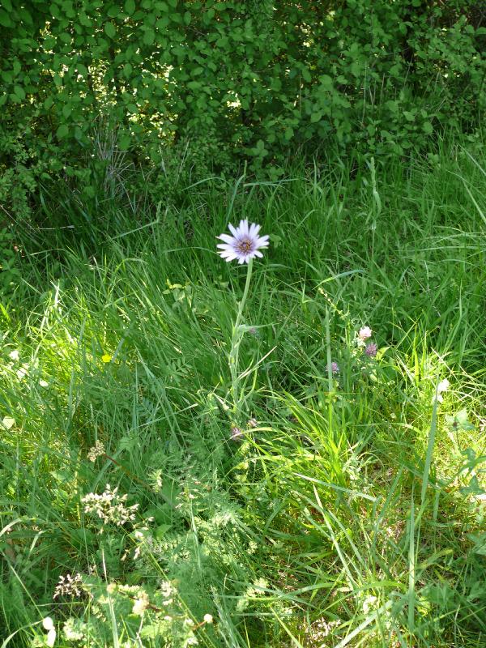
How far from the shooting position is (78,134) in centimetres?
331

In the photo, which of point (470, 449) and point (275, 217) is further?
point (275, 217)

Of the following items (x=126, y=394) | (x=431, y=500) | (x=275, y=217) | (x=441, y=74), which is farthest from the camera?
(x=441, y=74)

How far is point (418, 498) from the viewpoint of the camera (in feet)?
6.56

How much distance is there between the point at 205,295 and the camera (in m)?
2.73

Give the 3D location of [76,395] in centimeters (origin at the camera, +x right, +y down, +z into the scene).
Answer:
(-54, 23, 232)

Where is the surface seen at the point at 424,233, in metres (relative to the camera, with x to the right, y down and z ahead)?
(0.77, -0.38, 3.02)

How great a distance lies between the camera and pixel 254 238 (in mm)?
2174

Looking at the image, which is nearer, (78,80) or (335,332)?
(335,332)

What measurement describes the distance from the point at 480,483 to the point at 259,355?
81cm

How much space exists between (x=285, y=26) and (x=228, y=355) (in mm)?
2250

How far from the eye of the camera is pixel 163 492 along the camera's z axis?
197cm

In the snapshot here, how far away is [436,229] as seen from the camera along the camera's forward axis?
314 cm

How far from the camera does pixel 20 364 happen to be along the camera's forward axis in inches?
96.2

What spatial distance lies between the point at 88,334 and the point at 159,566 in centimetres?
118

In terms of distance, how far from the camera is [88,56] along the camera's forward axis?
3.28 m

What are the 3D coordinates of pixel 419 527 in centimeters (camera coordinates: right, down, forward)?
(46, 53, 185)

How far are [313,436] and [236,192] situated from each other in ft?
5.77

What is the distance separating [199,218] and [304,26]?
1.33 metres

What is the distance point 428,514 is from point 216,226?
1.73 meters

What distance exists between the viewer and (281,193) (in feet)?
11.6

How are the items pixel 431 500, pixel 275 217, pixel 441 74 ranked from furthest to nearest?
pixel 441 74
pixel 275 217
pixel 431 500

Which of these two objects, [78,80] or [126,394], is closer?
[126,394]
